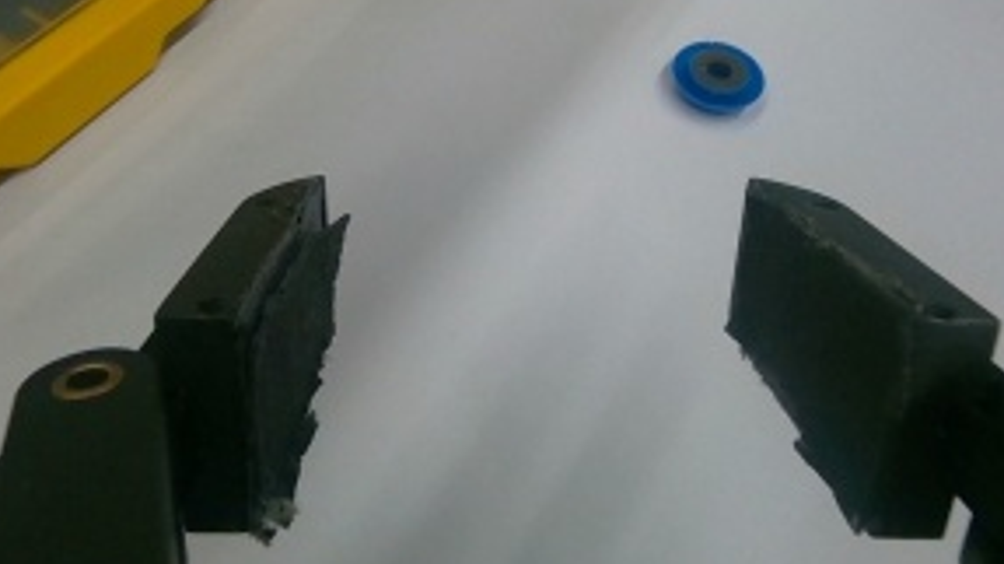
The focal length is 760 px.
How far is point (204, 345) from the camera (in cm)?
7.0
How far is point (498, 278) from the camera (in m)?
0.209
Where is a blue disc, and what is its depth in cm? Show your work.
Location: (718, 71)
Endpoints: (687, 47), (746, 106)
Size in the image = √((746 − 687)² + (106 − 47)²) = 83 px
True size ≈ 2.7 cm
Distance from the camera = focal length × true size ÷ size in the image = 760 × 2.7 ÷ 83 = 24.7 cm
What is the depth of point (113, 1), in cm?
23.5
